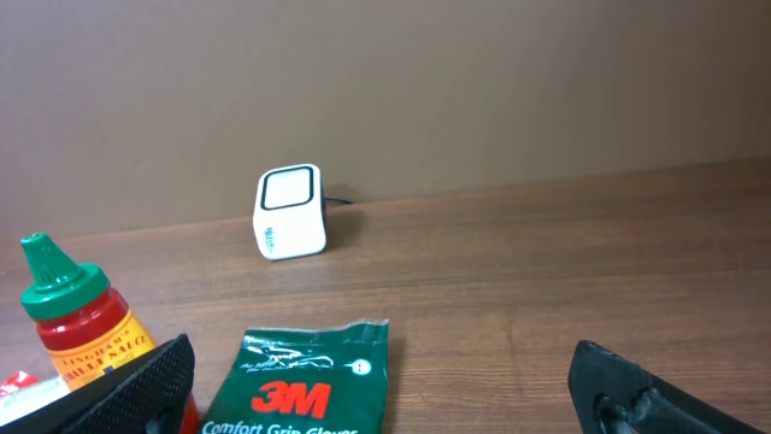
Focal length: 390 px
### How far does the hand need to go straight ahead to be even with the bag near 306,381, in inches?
6.0 inches.

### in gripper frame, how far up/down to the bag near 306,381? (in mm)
Down by 175 millimeters.

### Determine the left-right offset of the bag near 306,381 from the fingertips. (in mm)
Left by 60 millimeters.

